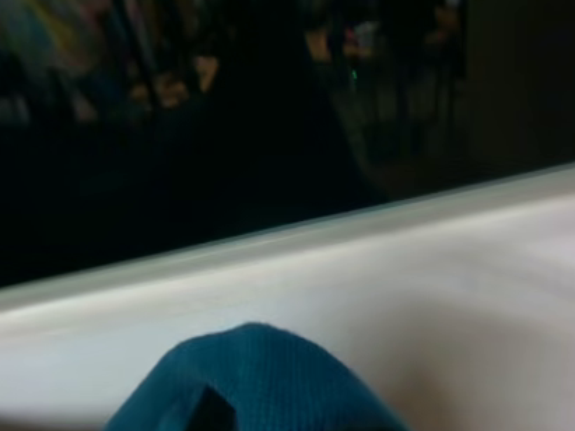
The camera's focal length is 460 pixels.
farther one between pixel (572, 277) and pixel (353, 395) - pixel (572, 277)
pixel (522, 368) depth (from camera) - 454 mm
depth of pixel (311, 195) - 472 mm
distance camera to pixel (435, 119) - 450 mm
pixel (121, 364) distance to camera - 435 mm
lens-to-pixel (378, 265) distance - 393 mm
